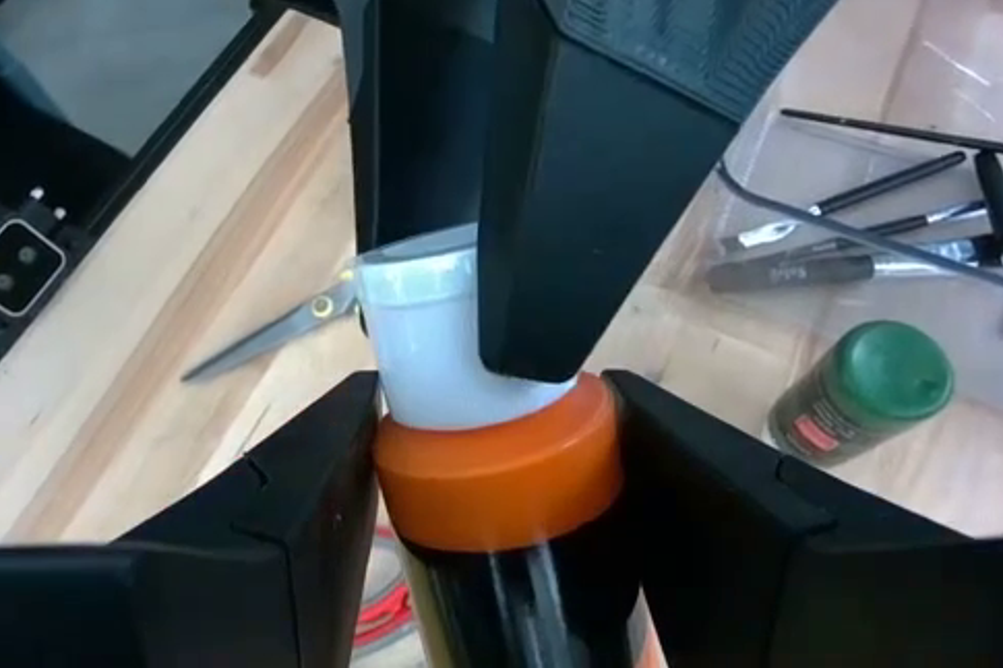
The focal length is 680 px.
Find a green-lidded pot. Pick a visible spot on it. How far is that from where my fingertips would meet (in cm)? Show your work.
Where the fingertips would meet: at (506, 407), depth ≈ 10.9 cm
Green-lidded pot: at (871, 393), depth ≈ 20.3 cm
Forward = object depth - fingertip depth = 20.3 - 10.9 = 9.4 cm
Right of the fingertips ≈ 12.0 cm
Down from the fingertips ≈ 1.2 cm
Total distance = sqrt(forward^2 + right^2 + down^2) = sqrt(9.4^2 + 12.0^2 + 1.2^2) = 15.3 cm
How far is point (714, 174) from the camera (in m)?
0.355
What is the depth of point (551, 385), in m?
0.083
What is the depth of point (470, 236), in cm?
9.1
